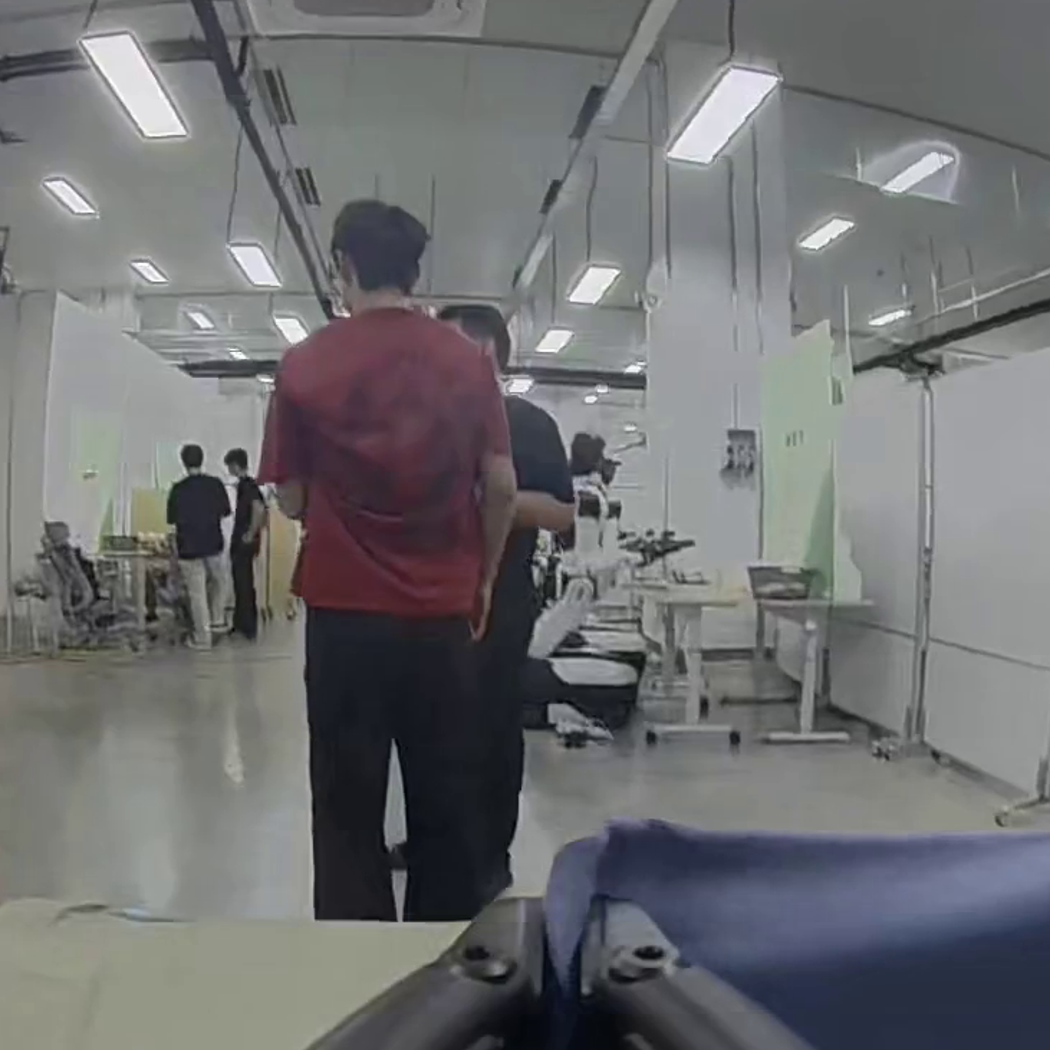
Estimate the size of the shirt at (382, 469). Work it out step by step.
Actual size ≈ 58.6 cm
Edges: (360, 610), (409, 309)
Size in the image = √((409 - 360)² + (610 - 309)²) = 305 px
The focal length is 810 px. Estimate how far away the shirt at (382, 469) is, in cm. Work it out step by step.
Distance from the camera = focal length · actual size / size in the image = 810 · 58.6 / 305 = 155.6 cm
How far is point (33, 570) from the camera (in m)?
5.99
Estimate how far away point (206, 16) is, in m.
3.29
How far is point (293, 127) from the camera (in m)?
7.29
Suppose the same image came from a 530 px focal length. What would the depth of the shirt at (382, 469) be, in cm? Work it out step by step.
Distance from the camera = focal length · actual size / size in the image = 530 · 58.6 / 305 = 101.8 cm
